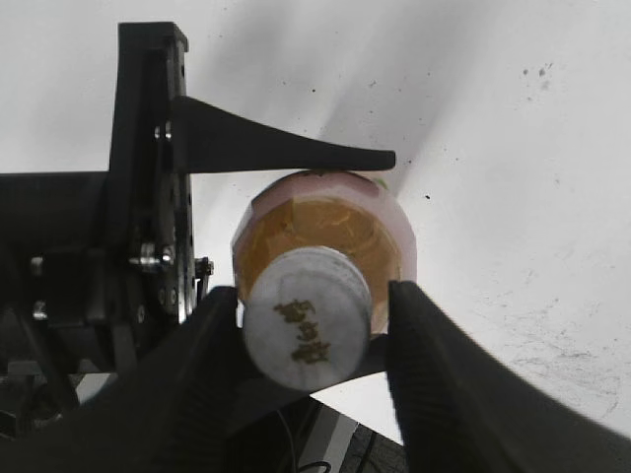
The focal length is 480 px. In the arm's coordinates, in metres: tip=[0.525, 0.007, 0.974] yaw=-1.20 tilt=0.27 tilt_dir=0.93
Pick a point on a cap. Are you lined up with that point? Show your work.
Cap: pixel (307, 332)
Spot straight below the gripper: (313, 319)
Error right in the picture ≈ 0.000 m
Error up in the picture ≈ 0.002 m
Picture right, in the arm's axes = (cos(yaw), sin(yaw)) = (cos(-1.20), sin(-1.20)) = (0.362, -0.932)
Picture up, in the arm's axes = (-sin(yaw), cos(yaw)) = (0.932, 0.362)
Move = error right × picture right + error up × picture up = 0.000 × (0.362, -0.932) + 0.002 × (0.932, 0.362) = (0.002, 0.001) m
Target = tip + move = (0.525, 0.007) + (0.002, 0.001) = (0.527, 0.008) m
Length of the move = √(0.002² + 0.001²) = 0.002 m
Lined up (within 0.02 m)? 0.002 < 0.02, so yes
